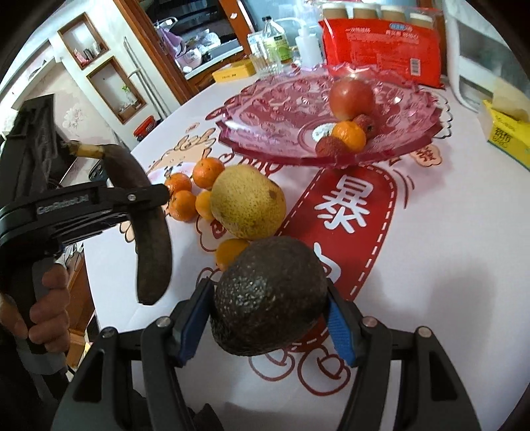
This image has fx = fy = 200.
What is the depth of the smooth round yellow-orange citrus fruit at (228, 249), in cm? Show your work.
Actual size: about 3.1 cm
Endpoints: (216, 264), (239, 238)
Apparent size = sqrt((239 - 216)^2 + (264 - 238)^2) = 35 px
Depth = focal length * actual size / apparent size = 200 * 3.1 / 35 = 17.7 cm
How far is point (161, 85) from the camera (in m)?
1.095
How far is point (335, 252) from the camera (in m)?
0.170
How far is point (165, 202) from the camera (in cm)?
15.6
